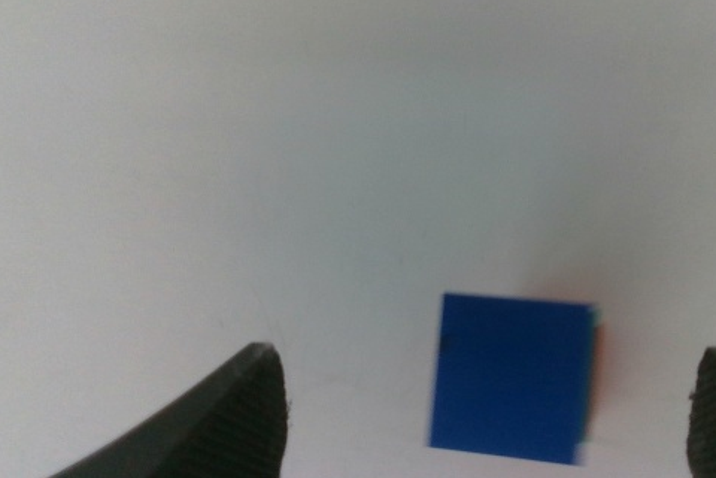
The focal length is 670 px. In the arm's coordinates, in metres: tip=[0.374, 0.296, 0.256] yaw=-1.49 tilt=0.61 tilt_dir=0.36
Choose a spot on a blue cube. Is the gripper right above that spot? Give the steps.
Blue cube: at (515, 353)
Where the gripper would land: (527, 390)
Gap right in the picture ≈ -0.004 m
Gap up in the picture ≈ 0.011 m
Picture right, in the arm's axes = (cos(yaw), sin(yaw)) = (cos(-1.49), sin(-1.49)) = (0.081, -0.997)
Picture up, in the arm's axes = (-sin(yaw), cos(yaw)) = (0.997, 0.081)
Move = gap right × picture right + gap up × picture up = -0.004 × (0.081, -0.997) + 0.011 × (0.997, 0.081) = (0.011, 0.005) m
Target = tip + move = (0.374, 0.296) + (0.011, 0.005) = (0.385, 0.301) m
Length of the move = √(0.011² + 0.005²) = 0.012 m
Lined up (within 0.02 m)? 0.012 < 0.02, so yes
